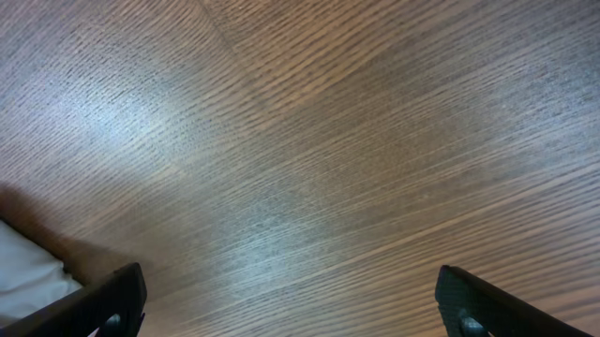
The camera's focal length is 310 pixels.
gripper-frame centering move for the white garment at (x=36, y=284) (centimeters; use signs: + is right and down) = [-22, 12]
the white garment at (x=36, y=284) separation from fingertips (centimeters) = 27
